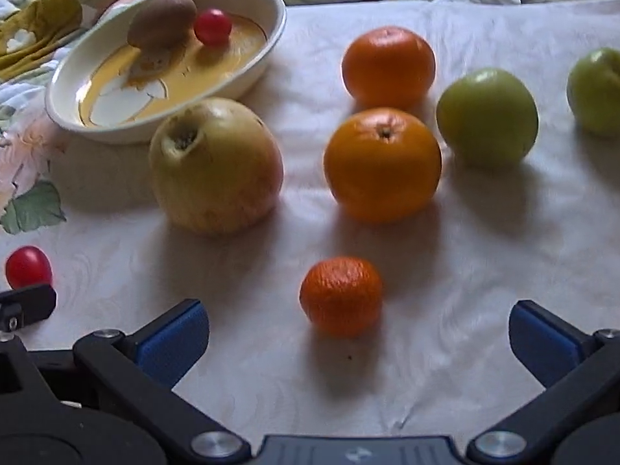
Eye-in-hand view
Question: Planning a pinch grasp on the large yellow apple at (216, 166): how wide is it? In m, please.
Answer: roughly 0.066 m

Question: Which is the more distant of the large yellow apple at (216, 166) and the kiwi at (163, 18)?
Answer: the kiwi

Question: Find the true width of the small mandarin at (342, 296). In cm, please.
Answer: roughly 3.4 cm

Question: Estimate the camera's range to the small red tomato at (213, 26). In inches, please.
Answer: roughly 13.4 in

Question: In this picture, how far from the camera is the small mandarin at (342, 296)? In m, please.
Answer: roughly 0.187 m

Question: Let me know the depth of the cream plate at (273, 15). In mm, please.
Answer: roughly 340 mm

